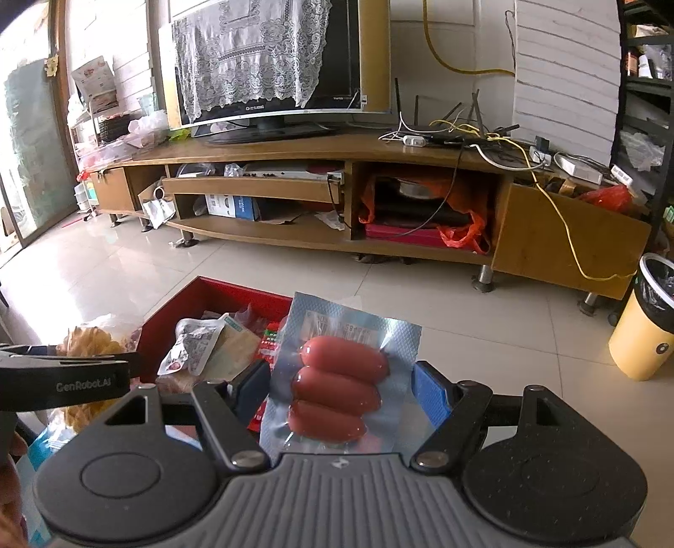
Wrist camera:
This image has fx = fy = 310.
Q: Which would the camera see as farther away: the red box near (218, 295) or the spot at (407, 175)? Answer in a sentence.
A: Of the pair the red box near (218, 295) and the spot at (407, 175), the one farther out is the spot at (407, 175).
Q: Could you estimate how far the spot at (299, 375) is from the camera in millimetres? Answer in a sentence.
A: From where the picture was taken, the spot at (299, 375) is about 134mm away.
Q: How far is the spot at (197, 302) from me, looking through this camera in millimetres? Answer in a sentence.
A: The photo places the spot at (197, 302) at a depth of 412mm.
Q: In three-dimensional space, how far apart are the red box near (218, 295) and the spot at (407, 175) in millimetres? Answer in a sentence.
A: The distance from the red box near (218, 295) to the spot at (407, 175) is 599mm.
